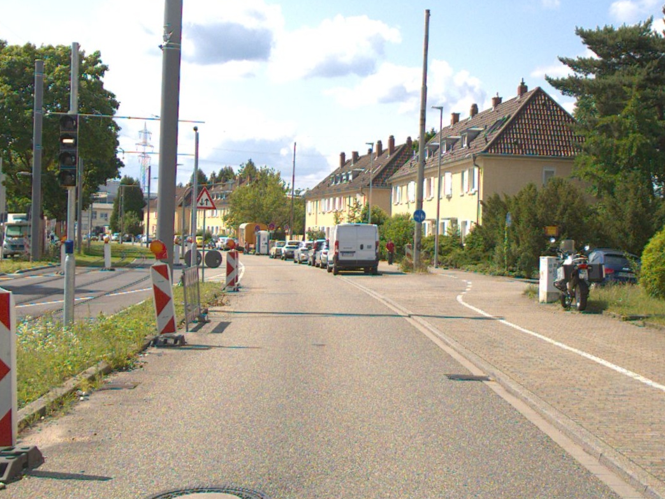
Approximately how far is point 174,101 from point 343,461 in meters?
17.0

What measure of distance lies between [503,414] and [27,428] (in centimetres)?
411

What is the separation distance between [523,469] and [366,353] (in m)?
7.13

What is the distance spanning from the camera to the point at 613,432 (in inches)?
329

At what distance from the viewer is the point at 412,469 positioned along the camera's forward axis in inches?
274

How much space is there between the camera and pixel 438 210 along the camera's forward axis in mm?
67578

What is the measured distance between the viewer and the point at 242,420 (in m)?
8.89

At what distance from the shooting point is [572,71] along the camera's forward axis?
187 feet

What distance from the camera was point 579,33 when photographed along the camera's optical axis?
5577 cm

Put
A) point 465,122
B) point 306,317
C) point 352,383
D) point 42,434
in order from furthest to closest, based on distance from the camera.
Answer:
point 465,122 → point 306,317 → point 352,383 → point 42,434

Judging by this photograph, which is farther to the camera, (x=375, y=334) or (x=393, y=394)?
(x=375, y=334)

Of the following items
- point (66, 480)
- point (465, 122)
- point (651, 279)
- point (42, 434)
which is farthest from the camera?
point (465, 122)

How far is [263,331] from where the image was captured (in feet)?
58.9

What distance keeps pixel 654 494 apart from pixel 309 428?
2943mm

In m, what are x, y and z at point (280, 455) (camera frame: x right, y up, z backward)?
(-0.37, -1.40, -7.37)

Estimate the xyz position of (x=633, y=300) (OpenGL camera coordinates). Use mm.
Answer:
(6841, -1106, -23396)

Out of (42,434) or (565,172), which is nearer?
(42,434)

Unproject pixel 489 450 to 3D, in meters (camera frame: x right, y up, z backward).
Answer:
(1.18, -1.43, -7.71)

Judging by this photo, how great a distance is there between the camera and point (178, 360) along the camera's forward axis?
44.5 feet

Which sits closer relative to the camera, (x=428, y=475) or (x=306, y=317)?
(x=428, y=475)

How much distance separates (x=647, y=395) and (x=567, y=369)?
1994 millimetres

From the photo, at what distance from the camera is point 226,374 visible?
1199cm

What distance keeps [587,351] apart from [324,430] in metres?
7.13
